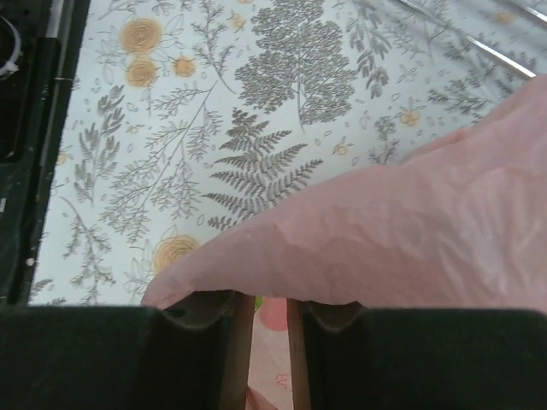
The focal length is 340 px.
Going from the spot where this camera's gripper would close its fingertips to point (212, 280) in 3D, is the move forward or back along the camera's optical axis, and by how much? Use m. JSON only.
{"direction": "back", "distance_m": 0.051}

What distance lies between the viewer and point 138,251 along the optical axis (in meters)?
0.264

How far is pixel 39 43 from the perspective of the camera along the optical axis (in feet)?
1.024

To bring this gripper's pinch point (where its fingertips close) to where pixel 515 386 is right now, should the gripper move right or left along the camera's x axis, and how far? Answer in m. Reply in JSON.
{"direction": "right", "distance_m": 0.023}

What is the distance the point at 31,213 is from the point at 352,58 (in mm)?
307

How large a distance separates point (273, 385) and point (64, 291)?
17.5cm

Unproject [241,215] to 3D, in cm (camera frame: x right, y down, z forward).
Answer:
(-2.6, 0.6, 26.9)

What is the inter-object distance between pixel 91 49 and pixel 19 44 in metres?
0.061

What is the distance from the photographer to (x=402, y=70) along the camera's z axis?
0.979 feet

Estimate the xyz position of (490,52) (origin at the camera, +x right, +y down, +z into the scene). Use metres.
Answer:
(0.196, -0.142, 0.301)

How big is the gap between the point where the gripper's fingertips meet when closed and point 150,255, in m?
0.149

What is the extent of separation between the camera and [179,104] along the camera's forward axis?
0.966 feet

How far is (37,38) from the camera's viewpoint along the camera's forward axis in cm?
31.2

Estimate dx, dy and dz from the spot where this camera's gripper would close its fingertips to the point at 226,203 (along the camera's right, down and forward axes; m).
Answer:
(-0.037, -0.023, 0.123)

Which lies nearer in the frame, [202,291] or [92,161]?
[202,291]

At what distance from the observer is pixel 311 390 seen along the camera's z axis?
0.063 meters

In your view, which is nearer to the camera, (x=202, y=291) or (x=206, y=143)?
(x=202, y=291)

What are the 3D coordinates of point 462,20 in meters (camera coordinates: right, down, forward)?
(0.177, -0.177, 0.310)

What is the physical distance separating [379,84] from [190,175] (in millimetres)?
183

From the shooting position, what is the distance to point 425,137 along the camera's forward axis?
0.282 metres

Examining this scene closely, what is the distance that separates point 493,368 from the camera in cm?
3.1

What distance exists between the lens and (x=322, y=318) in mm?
70

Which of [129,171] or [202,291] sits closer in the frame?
[202,291]

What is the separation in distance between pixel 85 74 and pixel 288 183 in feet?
0.700

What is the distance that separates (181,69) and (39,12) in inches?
6.05
